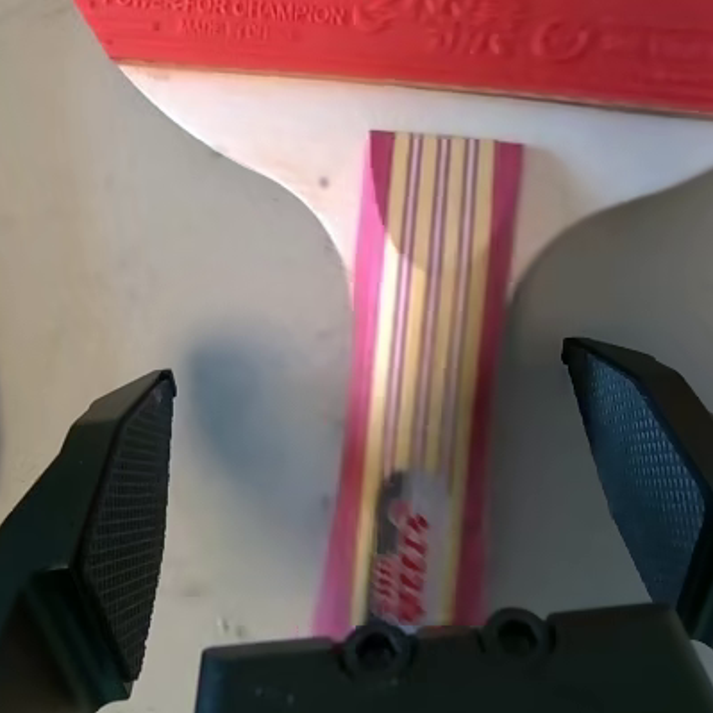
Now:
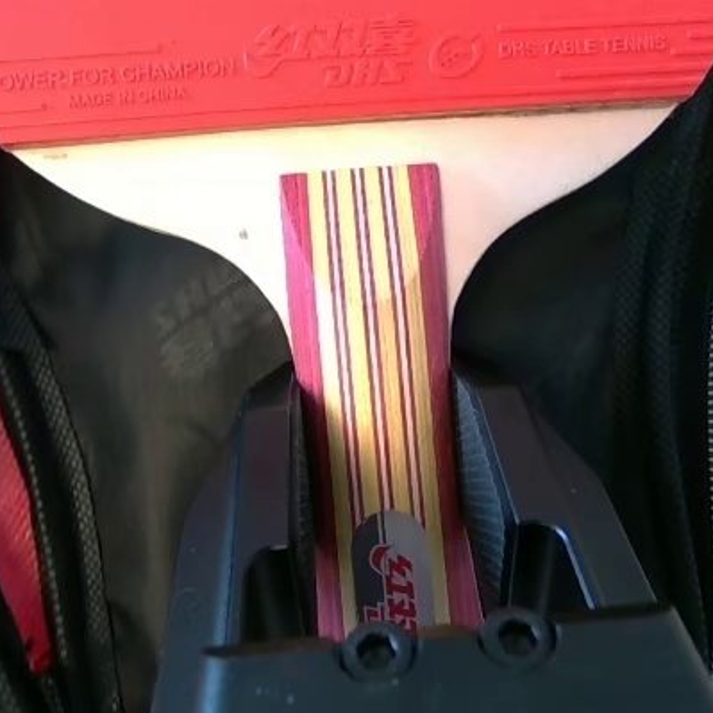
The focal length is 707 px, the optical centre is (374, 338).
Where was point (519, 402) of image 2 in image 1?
on the gripper
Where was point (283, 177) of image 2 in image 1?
moved
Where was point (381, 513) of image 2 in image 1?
moved
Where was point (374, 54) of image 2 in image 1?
moved
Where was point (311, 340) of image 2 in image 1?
moved
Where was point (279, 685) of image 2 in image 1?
on the gripper
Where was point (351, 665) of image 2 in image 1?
on the gripper
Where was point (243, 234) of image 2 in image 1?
moved
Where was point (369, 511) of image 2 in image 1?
moved
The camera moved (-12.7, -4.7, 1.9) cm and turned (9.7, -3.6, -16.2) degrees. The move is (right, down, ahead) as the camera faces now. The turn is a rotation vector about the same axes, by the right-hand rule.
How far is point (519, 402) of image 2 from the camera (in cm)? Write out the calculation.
In image 1: it moves with the camera, so can't triangulate
Estimated depth ≈ 10.5 cm
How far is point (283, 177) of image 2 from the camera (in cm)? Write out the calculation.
In image 1: it moved, so can't triangulate
Estimated depth ≈ 11.1 cm
